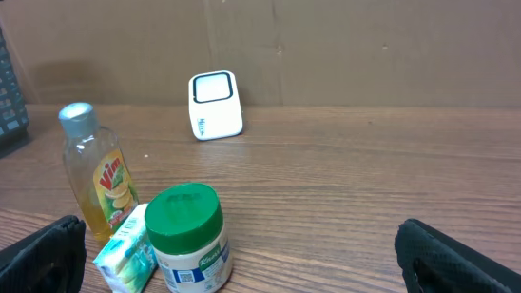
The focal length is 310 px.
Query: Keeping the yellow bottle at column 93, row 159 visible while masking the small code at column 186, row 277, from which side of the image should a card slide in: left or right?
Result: Right.
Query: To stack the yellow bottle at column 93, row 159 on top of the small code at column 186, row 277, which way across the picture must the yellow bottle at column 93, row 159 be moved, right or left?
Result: Right.
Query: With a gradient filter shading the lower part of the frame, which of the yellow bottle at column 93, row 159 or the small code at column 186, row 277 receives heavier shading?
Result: The small code.
